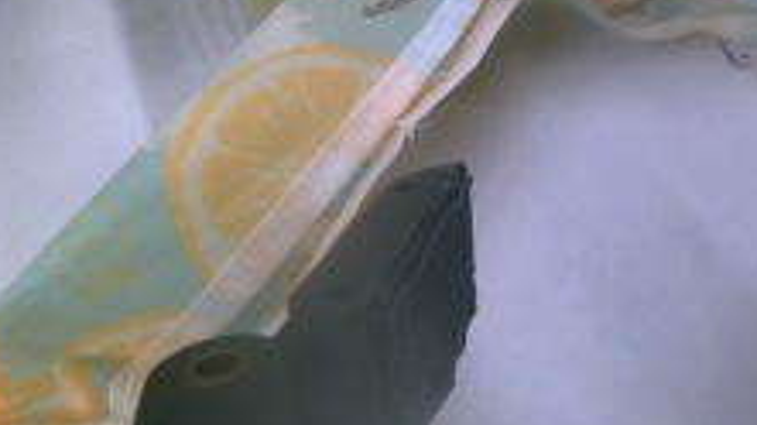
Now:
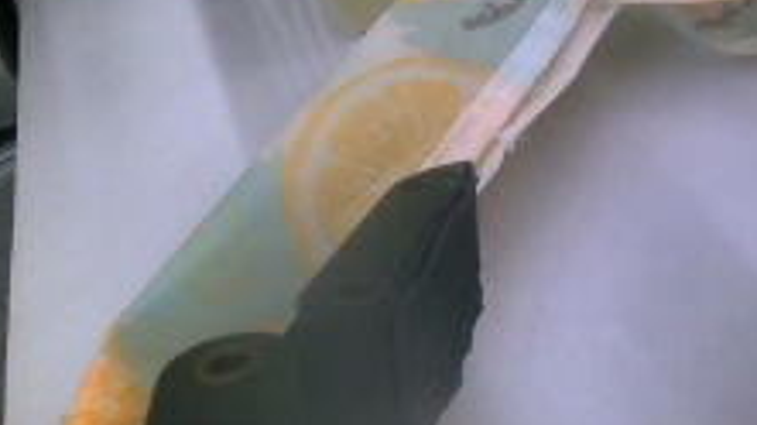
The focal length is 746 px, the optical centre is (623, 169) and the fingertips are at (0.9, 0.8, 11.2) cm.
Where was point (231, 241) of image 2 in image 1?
[109, 232]
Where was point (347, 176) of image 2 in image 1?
[237, 165]
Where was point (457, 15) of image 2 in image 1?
[357, 3]
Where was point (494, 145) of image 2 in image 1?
[394, 132]
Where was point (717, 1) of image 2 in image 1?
out of view
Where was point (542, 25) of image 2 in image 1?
[444, 12]
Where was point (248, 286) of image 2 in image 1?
[127, 276]
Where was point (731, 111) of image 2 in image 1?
[642, 95]
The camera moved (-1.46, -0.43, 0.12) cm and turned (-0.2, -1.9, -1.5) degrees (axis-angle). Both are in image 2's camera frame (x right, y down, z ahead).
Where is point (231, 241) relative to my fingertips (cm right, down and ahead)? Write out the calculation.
Same point in image 1: (109, 232)
Lens distortion: small
Without the rotation = (109, 232) rotated by (0.2, 1.9, 1.5) degrees = (143, 215)
Disparity in x = 143 − 231 = -88 px
Pixels from centre = 143 − 623 = -480 px
Depth = (focal length × move right − pixels from centre × move ahead) ÷ disparity = (746 × (-1.46) − (-480) × 0.12) ÷ (-88) = (-1089.16 − (-57.6)) ÷ (-88) = -1031.56 ÷ (-88) = 11.7 cm
Right of the camera = (x − centre x) × depth ÷ focal length = (231 − 623) × 11.7 ÷ 746 = -6.1 cm
Down from the camera = (y − centre y) × depth ÷ focal length = (241 − 169) × 11.7 ÷ 746 = 1.1 cm
Offset = (right, down, depth) − fingertips = (-6.1, 1.1, 11.7) − (0.9, 0.8, 11.2) = (-7.0, 0.3, 0.5) cm
Would the fingertips close on that exact spot? no
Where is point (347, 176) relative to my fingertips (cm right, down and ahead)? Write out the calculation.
Same point in image 1: (237, 165)
Lens distortion: small
Without the rotation = (237, 165) rotated by (0.2, 1.9, 1.5) degrees = (268, 153)
Disparity in x = 268 − 347 = -79 px
Pixels from centre = 268 − 623 = -355 px
Depth = (focal length × move right − pixels from centre × move ahead) ÷ disparity = (746 × (-1.46) − (-355) × 0.12) ÷ (-79) = (-1089.16 − (-42.6)) ÷ (-79) = -1046.56 ÷ (-79) = 13.2 cm
Right of the camera = (x − centre x) × depth ÷ focal length = (347 − 623) × 13.2 ÷ 746 = -4.9 cm
Down from the camera = (y − centre y) × depth ÷ focal length = (176 − 169) × 13.2 ÷ 746 = 0.1 cm
Offset = (right, down, depth) − fingertips = (-4.9, 0.1, 13.2) − (0.9, 0.8, 11.2) = (-5.8, -0.7, 2.0) cm
Would the fingertips close on that exact spot? no
